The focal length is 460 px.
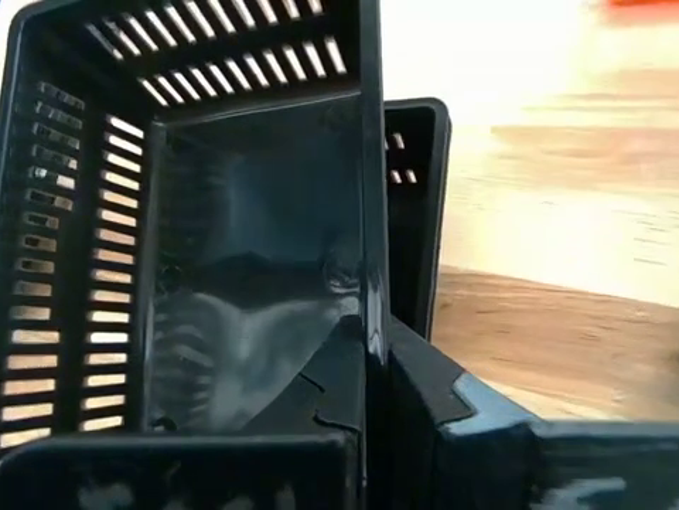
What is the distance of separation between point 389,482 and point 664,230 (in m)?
0.16

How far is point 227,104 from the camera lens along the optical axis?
0.19m

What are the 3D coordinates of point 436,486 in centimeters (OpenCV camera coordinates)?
(1.3, 3.1, 6.1)

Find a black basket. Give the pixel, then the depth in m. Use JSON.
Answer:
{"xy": [197, 241], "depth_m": 0.183}

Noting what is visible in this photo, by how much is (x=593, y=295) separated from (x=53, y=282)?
0.20m

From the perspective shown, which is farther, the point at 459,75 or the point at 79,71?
the point at 459,75

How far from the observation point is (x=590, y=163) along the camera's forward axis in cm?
19.3

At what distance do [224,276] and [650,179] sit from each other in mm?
173

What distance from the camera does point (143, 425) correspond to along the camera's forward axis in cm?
17.1

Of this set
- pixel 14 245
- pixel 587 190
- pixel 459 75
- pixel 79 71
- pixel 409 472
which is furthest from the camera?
pixel 459 75

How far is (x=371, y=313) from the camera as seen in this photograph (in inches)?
3.64

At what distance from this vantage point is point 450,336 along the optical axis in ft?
0.64

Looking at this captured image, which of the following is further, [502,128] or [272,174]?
[502,128]

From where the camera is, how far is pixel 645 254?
6.98 inches

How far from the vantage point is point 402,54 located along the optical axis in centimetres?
24.0

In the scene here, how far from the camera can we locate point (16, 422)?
0.451ft

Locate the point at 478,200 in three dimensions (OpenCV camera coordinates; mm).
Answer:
(62, -24, 206)

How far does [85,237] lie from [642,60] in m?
0.24
